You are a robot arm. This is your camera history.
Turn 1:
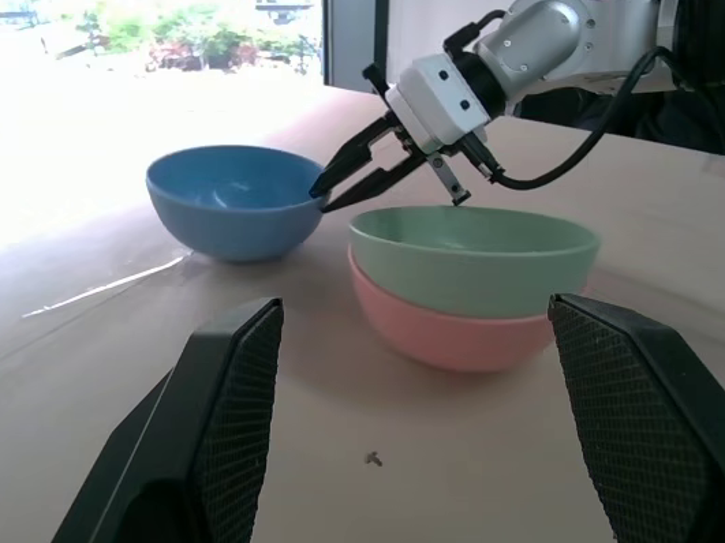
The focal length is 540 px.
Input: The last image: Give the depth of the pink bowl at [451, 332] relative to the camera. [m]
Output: Approximately 0.256 m.
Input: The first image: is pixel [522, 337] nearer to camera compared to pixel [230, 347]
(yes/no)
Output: No.
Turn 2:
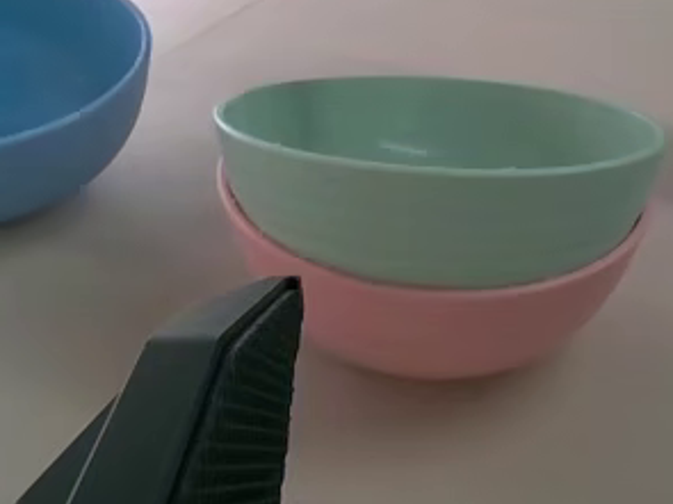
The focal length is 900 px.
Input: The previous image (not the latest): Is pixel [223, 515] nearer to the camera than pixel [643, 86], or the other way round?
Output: Pixel [223, 515].
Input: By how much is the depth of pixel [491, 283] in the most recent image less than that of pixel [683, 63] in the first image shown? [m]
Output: 0.076 m.
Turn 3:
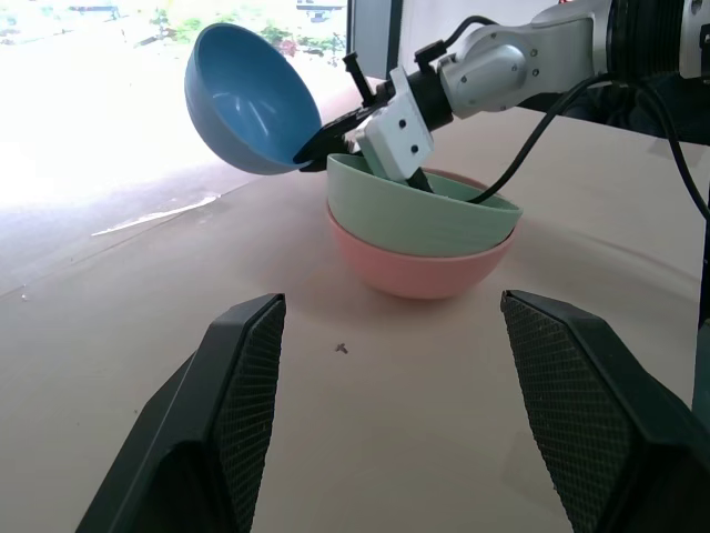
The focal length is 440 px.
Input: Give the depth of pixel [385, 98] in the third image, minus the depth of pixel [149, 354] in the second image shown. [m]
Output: 0.226 m.
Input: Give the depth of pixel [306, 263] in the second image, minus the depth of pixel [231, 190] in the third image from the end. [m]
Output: -0.199 m.
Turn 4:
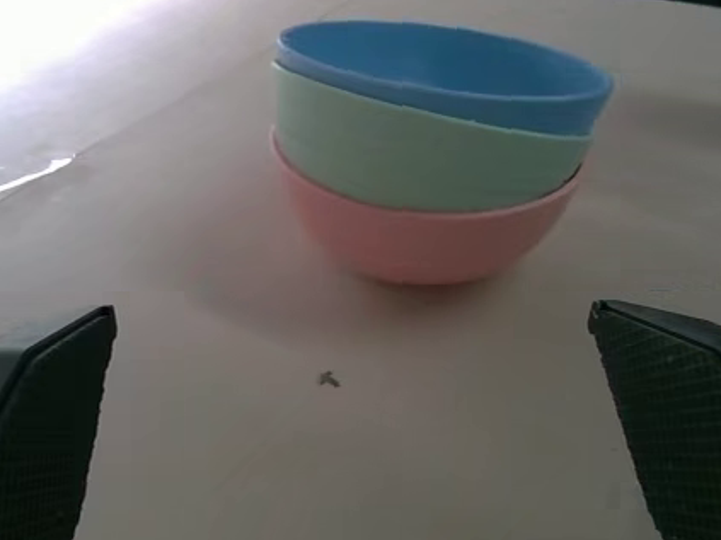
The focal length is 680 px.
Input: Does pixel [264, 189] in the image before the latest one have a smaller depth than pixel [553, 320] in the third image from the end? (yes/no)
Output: No.
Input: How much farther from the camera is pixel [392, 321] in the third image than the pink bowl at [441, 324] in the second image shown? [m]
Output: 0.046 m.
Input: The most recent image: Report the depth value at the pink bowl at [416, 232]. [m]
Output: Approximately 0.247 m.
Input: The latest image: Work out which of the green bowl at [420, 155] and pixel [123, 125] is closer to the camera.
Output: The green bowl at [420, 155].
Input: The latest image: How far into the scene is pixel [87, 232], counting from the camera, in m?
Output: Approximately 0.315 m.
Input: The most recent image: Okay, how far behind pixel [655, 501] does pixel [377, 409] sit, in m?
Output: Approximately 0.140 m.
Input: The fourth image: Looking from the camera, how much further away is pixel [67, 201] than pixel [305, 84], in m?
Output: Approximately 0.099 m.
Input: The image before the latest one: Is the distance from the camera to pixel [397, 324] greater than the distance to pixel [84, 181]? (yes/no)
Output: No.
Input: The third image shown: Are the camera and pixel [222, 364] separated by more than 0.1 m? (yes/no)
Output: No.
